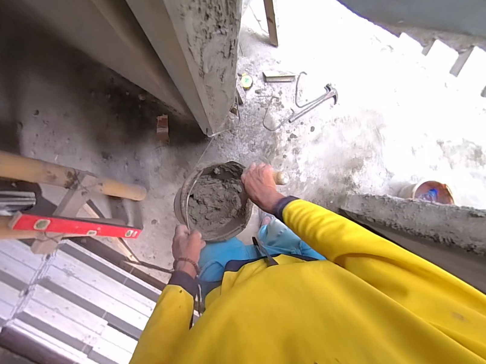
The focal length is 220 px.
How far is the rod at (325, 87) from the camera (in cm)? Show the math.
Endpoints: (295, 88), (331, 88)
Actual size ≈ 21.6 cm
Apparent size = 331 - 295 = 36 px
Depth = focal length * actual size / apparent size = 220 * 21.6 / 36 = 132.0 cm
